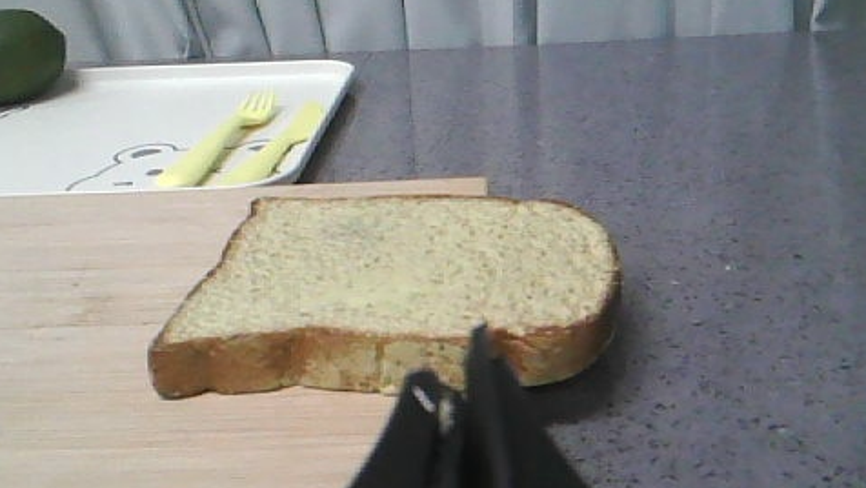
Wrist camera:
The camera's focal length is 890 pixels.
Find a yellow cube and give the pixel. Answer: not in the image
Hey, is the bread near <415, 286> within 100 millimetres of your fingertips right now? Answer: no
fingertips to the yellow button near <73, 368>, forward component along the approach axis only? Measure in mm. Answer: no yellow button in view
